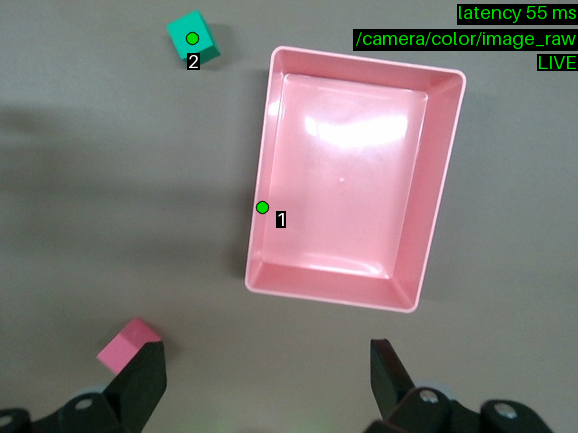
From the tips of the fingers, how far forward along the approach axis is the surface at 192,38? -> Approx. 34.2 centimetres
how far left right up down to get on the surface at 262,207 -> 2.8 centimetres left and 3.4 centimetres up
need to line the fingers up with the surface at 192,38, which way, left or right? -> Left
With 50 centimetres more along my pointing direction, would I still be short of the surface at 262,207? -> No
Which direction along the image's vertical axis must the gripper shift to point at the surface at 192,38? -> Up
